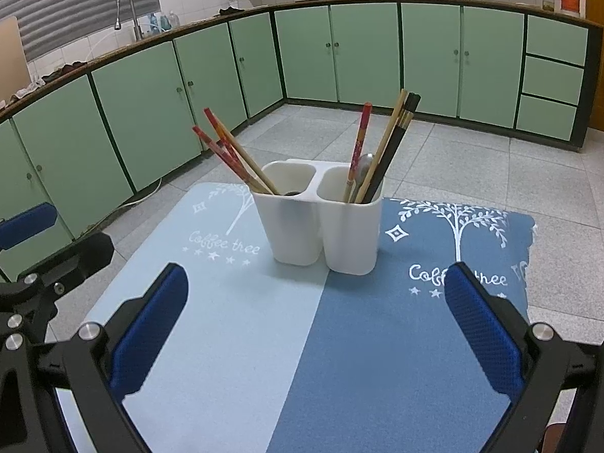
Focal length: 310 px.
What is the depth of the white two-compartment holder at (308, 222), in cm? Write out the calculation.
True span ≈ 14.2 cm
Opposite edges: (257, 209), (379, 222)
Span in pixels = √((379 - 257)² + (222 - 209)²) = 123 px
Distance from the camera = focal length · true span / span in pixels = 310 · 14.2 / 123 = 35.8 cm
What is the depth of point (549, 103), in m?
1.368
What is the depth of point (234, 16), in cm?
175.4
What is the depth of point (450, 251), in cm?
39.4
